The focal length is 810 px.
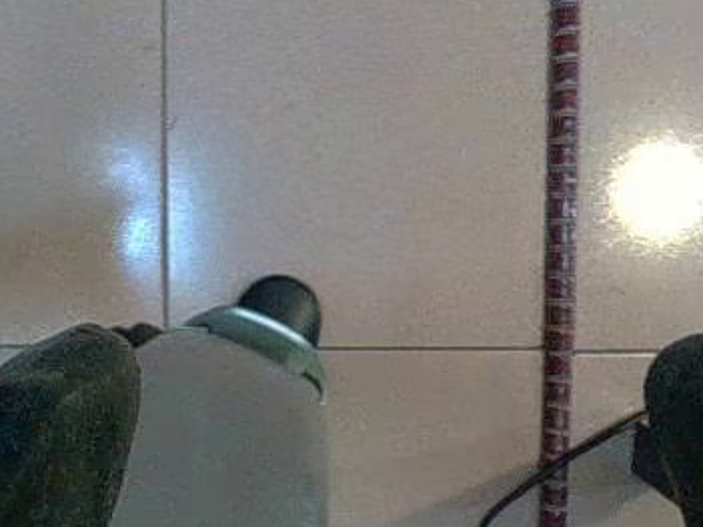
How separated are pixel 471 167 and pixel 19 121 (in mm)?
350

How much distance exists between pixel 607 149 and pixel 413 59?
165mm

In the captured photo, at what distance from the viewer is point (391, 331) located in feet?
2.067

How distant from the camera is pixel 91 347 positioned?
0.307 feet

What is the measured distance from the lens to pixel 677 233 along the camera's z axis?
2.088ft

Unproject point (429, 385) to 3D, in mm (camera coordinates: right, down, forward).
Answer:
(61, 96, 631)

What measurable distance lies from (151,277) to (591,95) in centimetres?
36.7

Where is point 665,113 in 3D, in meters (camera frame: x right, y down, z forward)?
(0.241, -0.114, 0.635)

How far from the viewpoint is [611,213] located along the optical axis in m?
0.635

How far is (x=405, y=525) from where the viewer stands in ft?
2.078

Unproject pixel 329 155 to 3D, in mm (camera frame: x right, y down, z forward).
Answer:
(-17, -82, 626)

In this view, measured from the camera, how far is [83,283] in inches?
24.49

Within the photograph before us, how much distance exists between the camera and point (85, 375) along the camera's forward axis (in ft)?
0.269

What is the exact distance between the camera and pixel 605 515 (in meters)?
0.630

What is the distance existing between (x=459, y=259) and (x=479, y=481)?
177mm

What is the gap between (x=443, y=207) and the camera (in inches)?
24.75

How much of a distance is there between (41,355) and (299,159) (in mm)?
544

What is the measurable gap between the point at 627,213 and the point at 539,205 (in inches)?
2.72
